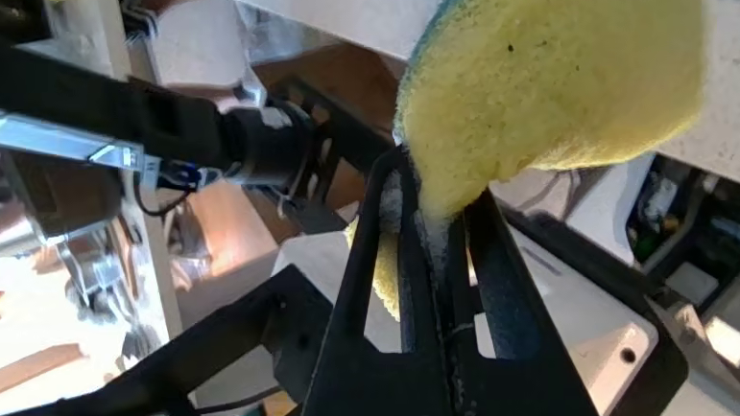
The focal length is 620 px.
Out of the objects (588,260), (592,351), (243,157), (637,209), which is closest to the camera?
(592,351)

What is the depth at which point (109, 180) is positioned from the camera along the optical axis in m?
1.364

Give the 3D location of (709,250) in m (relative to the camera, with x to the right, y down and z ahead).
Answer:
(0.542, 0.067, 0.989)

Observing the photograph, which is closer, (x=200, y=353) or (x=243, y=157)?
(x=200, y=353)

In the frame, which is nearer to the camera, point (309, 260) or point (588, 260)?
point (309, 260)

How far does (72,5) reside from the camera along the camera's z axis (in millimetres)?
1214

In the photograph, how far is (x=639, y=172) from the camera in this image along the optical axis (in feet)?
3.639

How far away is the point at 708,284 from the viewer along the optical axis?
96.0 cm

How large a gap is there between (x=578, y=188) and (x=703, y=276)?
0.305m

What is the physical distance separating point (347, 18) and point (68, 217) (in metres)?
0.992

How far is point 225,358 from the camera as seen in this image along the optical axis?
35.4cm

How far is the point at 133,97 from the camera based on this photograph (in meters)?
0.540

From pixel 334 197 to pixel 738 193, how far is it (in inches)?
28.09

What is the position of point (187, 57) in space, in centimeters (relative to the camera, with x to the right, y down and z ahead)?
(-91.1, -75.4, 305.9)

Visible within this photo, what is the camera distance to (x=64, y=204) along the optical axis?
130.7 cm

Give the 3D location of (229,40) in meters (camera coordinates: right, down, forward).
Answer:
(-0.613, -0.735, 2.677)

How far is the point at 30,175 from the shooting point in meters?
1.243

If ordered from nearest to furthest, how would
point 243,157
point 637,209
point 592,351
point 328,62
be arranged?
1. point 592,351
2. point 243,157
3. point 637,209
4. point 328,62

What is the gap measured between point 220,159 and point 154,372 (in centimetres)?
32.1

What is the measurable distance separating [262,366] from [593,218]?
3.152ft

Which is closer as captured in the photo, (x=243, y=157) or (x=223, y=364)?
(x=223, y=364)

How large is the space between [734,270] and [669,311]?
1.594ft

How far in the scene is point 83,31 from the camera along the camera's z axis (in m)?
1.221
